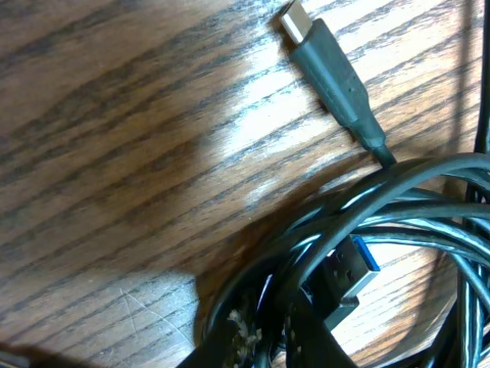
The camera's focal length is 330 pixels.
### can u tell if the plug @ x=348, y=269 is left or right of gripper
Right

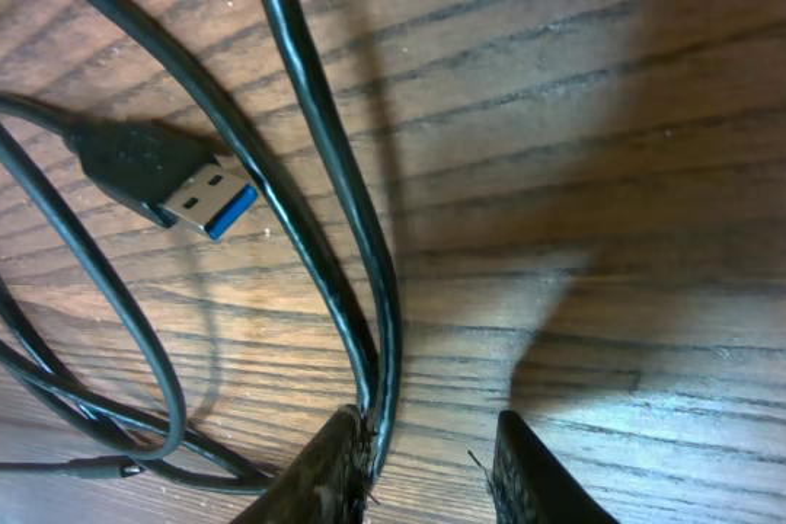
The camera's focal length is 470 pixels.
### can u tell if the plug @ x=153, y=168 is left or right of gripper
Left

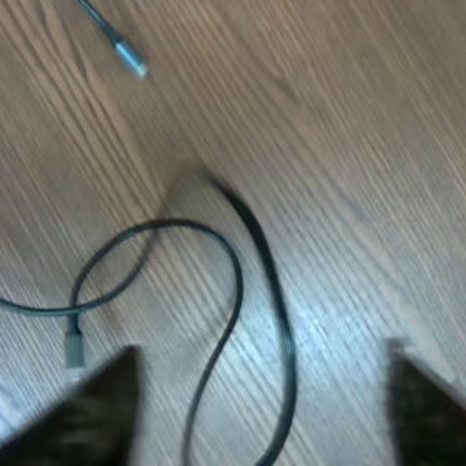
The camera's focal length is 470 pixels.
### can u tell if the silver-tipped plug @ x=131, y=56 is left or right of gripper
Left

